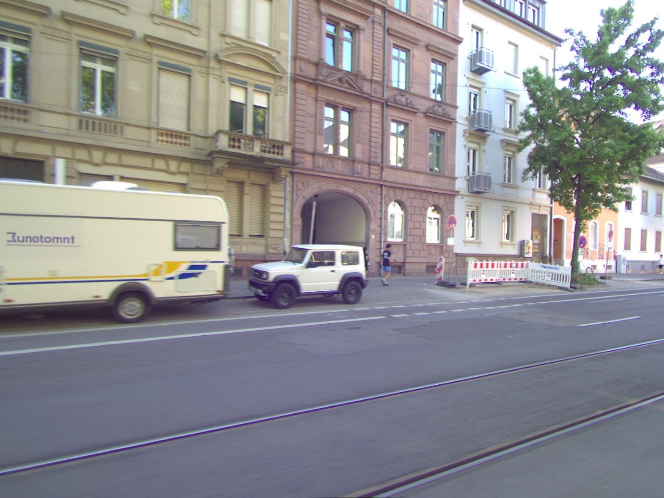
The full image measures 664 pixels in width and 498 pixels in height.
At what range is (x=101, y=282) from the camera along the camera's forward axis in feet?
29.0

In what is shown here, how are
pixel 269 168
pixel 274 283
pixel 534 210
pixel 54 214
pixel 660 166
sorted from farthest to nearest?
pixel 660 166, pixel 534 210, pixel 269 168, pixel 274 283, pixel 54 214

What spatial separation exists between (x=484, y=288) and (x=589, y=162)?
891cm

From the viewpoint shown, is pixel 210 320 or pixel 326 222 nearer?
pixel 210 320

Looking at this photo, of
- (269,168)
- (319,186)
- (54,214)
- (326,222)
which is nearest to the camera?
(54,214)

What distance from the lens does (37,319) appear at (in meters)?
9.00

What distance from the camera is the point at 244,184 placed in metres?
16.6

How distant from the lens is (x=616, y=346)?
6.51m

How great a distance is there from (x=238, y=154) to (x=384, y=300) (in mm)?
7464

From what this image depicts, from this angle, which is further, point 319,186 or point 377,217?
point 377,217

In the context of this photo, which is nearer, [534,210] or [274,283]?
[274,283]

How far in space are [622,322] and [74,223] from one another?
11929 mm

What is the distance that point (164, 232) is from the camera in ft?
30.5

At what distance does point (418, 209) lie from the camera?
21.2m

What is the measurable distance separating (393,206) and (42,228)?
1563 cm

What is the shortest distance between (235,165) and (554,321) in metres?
12.4

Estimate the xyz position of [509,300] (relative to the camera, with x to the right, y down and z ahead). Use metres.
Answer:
(5.95, 1.65, 13.31)

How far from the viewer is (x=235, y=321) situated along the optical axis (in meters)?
8.95

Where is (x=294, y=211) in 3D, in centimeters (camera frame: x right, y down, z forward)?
(-156, -152, 1767)

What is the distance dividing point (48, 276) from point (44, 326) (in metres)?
1.01

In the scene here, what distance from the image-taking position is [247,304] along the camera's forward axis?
11.5 m

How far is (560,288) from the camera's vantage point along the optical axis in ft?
59.2

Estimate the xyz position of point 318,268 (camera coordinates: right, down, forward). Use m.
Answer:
(-0.39, 0.54, 11.86)
